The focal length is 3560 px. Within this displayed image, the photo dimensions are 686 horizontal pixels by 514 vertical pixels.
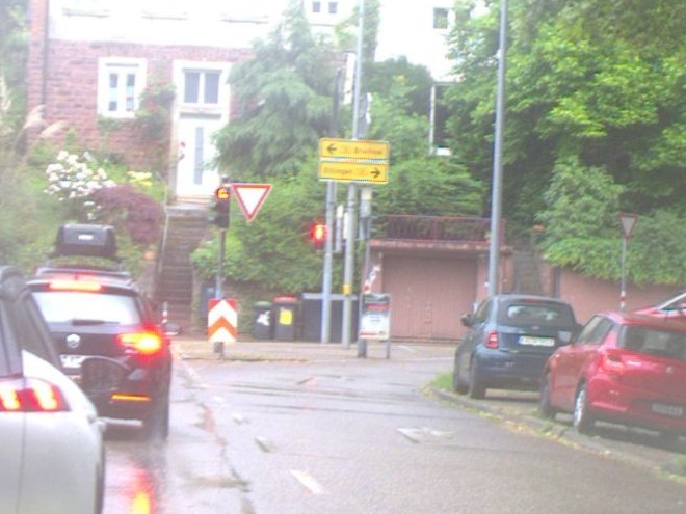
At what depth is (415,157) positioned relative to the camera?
73170 millimetres

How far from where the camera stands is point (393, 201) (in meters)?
73.3

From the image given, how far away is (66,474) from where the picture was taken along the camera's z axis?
37.7 feet

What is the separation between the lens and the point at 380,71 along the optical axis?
79.5m

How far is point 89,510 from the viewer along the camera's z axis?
11538mm

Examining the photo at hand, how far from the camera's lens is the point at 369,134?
73.2m
